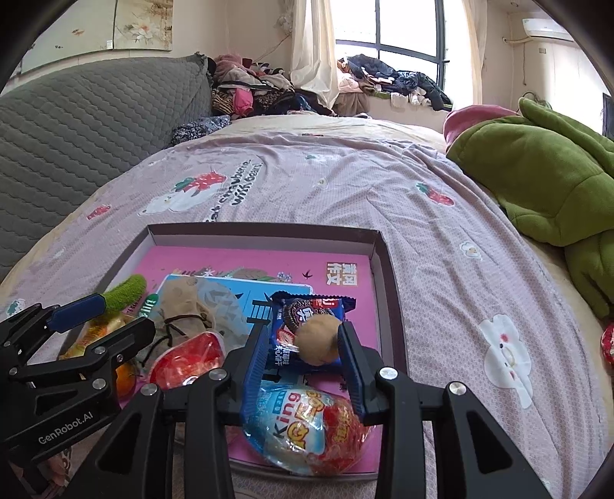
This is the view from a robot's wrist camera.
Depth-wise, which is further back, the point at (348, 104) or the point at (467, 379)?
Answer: The point at (348, 104).
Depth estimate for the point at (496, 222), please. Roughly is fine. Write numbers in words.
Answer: Two hundred eighty-two millimetres.
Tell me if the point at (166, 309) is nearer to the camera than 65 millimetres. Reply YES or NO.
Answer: NO.
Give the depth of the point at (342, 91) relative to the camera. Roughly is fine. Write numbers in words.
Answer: One thousand eight hundred thirty millimetres.
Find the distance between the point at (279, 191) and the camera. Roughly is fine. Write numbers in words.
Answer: Three hundred seventy-five millimetres.
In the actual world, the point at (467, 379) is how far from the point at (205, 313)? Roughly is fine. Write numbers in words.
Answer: Two hundred fourteen millimetres.
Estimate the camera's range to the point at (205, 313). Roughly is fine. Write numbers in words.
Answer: One hundred sixty-one millimetres.
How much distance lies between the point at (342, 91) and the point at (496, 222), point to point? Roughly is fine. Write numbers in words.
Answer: Two thousand two hundred eighty-eight millimetres.
